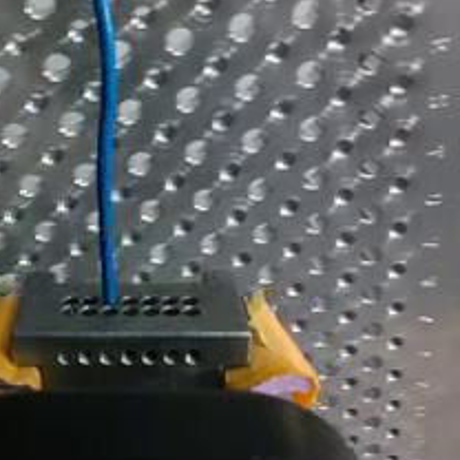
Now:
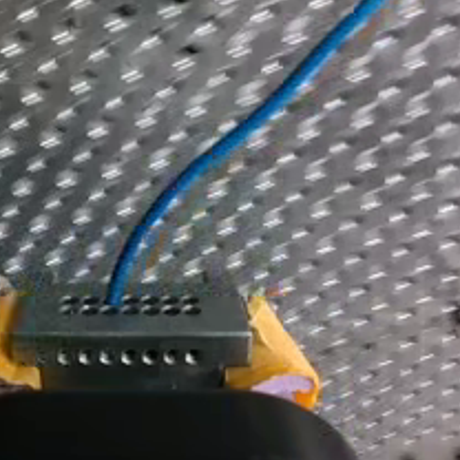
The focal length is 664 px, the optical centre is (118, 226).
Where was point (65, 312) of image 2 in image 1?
on the gripper
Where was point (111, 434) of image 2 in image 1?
on the gripper
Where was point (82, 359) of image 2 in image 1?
moved
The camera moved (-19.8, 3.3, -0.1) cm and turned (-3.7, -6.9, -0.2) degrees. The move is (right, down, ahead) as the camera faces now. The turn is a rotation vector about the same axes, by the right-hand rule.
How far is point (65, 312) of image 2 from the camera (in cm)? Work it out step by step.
In image 1: it moves with the camera, so can't triangulate
Estimated depth ≈ 12.0 cm
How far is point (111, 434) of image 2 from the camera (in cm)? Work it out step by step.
In image 1: it moves with the camera, so can't triangulate
Estimated depth ≈ 8.0 cm
